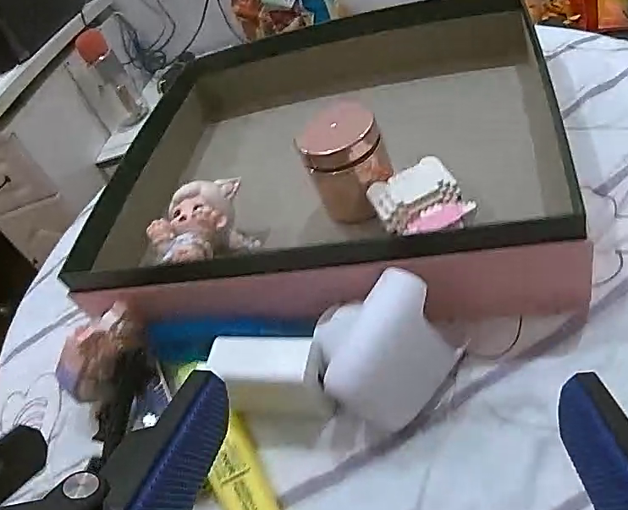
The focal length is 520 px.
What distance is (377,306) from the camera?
7.92 inches

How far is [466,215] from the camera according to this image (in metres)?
0.252

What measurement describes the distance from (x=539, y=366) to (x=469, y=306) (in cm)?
4.2

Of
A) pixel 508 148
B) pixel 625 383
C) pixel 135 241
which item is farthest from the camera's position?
pixel 135 241

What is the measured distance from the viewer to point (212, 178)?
15.28 inches

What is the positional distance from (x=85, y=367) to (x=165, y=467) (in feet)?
0.632

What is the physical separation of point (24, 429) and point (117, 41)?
4.483ft

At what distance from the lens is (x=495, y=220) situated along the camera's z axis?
26.3 centimetres

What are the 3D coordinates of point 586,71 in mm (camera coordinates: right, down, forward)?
(188, -131, 316)

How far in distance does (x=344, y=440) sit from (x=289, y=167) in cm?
20.2

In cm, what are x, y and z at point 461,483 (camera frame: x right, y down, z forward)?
(5.5, 9.0, 18.6)

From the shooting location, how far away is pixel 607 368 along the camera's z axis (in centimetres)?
19.0

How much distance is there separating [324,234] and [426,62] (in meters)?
0.174

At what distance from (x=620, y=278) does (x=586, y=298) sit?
23 millimetres

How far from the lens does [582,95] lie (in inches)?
11.86

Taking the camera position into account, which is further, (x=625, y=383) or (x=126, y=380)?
(x=126, y=380)

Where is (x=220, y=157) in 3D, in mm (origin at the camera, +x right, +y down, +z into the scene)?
(-75, -76, 404)

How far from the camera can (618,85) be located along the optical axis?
0.295 m

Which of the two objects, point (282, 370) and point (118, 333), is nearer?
point (282, 370)

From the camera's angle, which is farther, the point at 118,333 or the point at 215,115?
the point at 215,115

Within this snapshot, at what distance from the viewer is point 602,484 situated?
0.081 metres

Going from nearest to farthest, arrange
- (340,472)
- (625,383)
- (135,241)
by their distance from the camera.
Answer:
(625,383) < (340,472) < (135,241)

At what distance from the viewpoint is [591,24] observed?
2.874 ft
